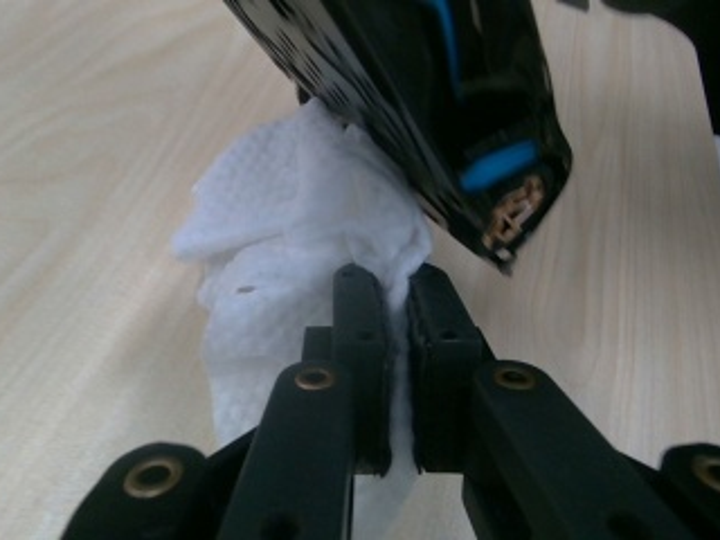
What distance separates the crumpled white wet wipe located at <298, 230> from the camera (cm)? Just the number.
11.1

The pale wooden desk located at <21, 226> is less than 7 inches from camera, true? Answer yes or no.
yes

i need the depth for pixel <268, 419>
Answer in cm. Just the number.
6.2

